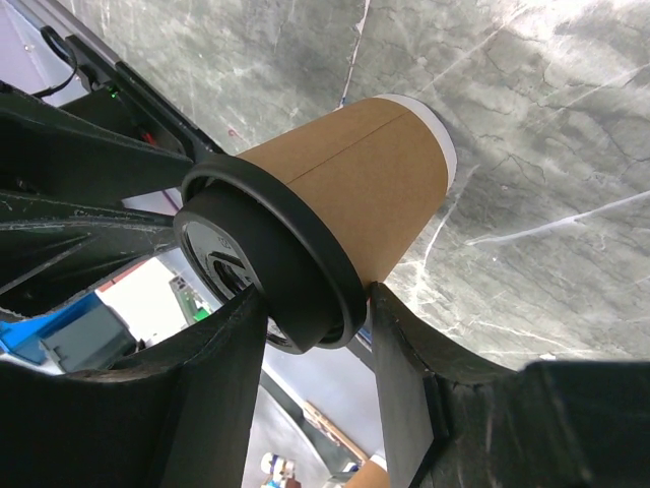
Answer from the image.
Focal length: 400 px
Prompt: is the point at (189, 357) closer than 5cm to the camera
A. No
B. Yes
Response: A

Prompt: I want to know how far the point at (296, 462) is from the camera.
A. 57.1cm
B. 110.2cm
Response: B

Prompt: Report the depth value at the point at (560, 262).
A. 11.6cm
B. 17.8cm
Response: B

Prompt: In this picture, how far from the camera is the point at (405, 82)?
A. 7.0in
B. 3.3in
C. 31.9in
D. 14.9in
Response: A

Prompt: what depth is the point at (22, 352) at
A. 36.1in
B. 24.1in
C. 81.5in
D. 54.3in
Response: C

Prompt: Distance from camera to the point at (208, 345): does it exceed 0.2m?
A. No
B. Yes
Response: A

